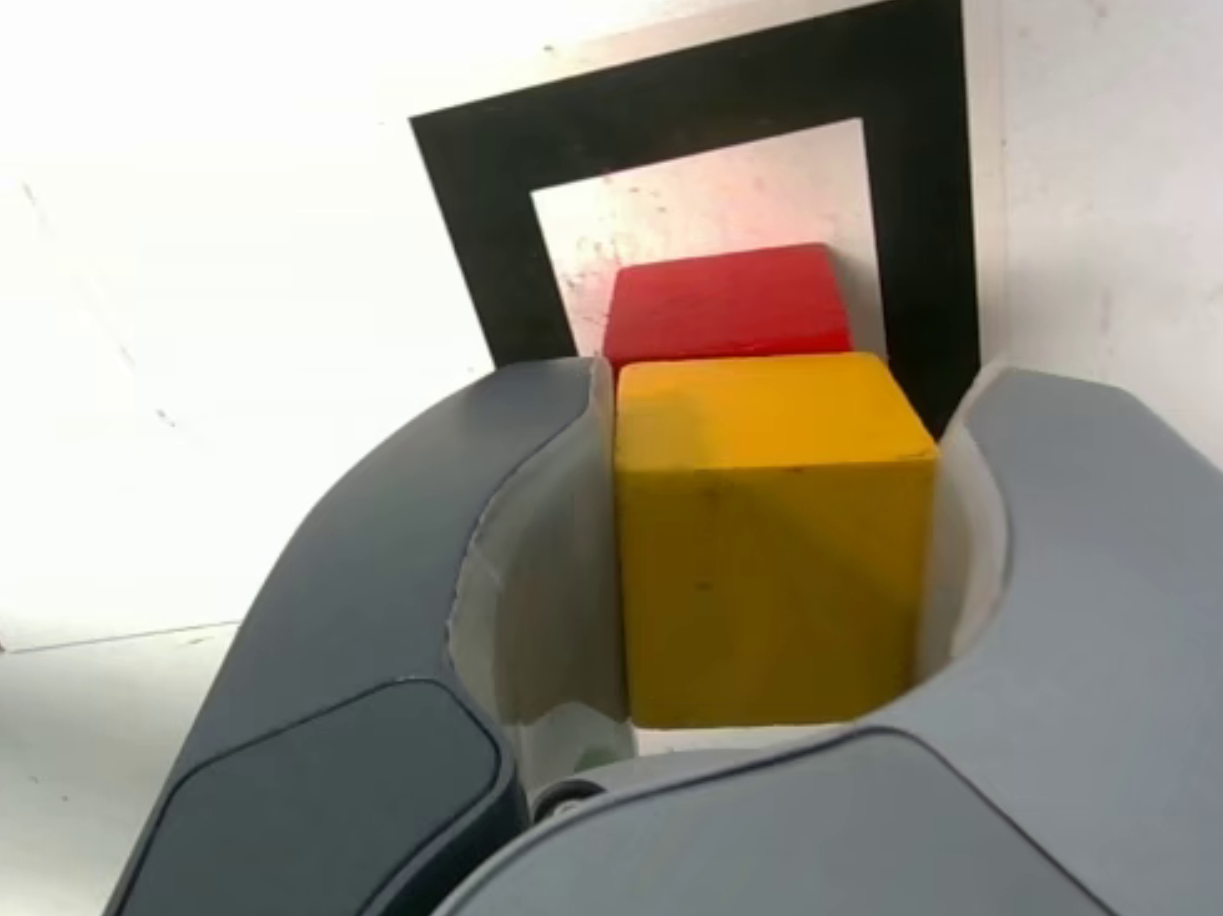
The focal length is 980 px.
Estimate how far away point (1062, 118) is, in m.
0.17
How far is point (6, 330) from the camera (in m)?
0.21
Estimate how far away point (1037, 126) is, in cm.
17.0
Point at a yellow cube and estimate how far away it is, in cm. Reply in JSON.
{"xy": [769, 530], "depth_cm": 11.1}
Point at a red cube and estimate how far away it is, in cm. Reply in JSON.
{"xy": [725, 308], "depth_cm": 16.5}
